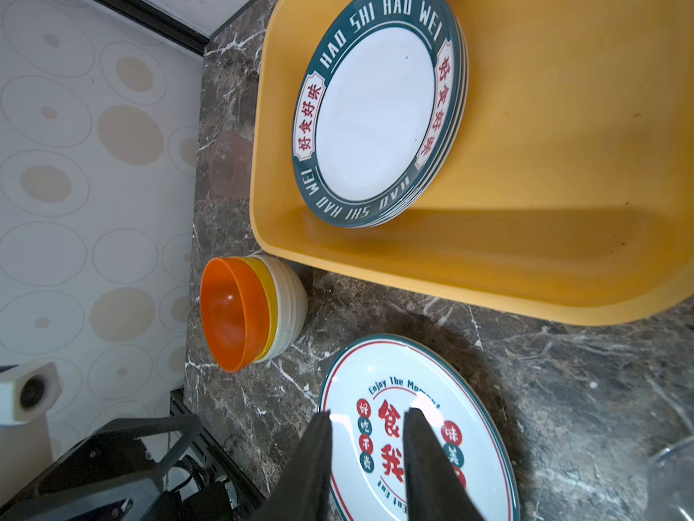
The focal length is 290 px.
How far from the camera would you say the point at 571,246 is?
18.1cm

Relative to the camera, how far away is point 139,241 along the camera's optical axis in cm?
63.6

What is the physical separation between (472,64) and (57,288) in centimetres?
72.3

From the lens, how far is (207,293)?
1.161 feet

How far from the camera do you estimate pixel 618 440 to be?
0.166 metres

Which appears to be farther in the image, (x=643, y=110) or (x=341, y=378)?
(x=341, y=378)

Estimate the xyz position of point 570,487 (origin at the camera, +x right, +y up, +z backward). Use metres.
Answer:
(0.148, -0.141, -0.182)

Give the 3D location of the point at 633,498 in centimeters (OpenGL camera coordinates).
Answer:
(17.0, -13.2, -16.1)

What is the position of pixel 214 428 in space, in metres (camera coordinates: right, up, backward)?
(-0.239, -0.287, -0.554)

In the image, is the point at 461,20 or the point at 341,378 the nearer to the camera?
the point at 461,20

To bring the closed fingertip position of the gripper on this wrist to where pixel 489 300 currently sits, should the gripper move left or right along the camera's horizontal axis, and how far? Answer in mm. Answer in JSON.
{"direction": "right", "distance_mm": 71}

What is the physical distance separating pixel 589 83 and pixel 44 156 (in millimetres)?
756

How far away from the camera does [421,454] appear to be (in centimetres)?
7.1

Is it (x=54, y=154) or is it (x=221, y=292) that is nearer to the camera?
(x=221, y=292)

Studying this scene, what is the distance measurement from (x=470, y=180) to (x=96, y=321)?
71.0 centimetres

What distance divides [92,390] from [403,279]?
0.710 meters

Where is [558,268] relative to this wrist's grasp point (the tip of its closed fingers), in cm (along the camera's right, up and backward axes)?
(13.6, 4.5, -9.0)

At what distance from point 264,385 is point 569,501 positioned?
0.370 meters

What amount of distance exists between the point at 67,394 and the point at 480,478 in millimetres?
722

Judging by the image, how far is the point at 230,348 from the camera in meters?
0.341

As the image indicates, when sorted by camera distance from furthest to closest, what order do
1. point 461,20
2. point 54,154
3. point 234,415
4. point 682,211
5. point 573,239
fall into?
point 54,154 → point 234,415 → point 461,20 → point 573,239 → point 682,211

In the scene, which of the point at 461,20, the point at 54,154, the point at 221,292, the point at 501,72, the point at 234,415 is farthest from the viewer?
the point at 54,154

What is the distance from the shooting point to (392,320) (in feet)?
0.937

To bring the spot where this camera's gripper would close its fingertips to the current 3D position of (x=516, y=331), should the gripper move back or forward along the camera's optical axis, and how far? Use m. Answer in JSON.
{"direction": "forward", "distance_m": 0.113}

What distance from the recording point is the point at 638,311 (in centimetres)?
11.1

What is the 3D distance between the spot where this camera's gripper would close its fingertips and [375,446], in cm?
23.4

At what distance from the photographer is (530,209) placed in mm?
197
